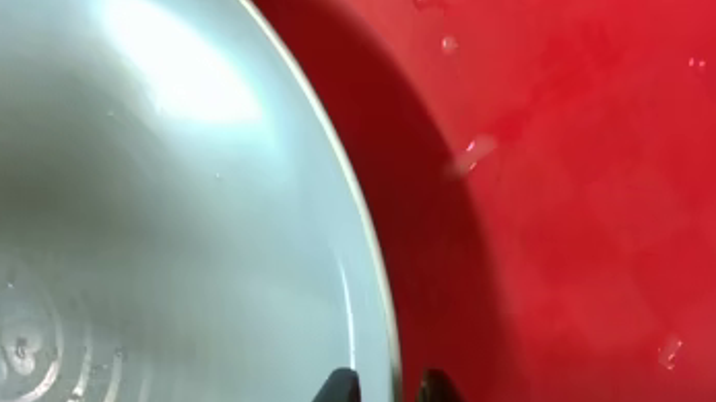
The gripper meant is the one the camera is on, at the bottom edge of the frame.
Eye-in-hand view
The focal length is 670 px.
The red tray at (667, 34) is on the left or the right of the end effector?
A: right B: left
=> A
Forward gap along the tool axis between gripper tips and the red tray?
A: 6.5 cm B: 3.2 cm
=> B
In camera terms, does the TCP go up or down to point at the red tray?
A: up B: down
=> A
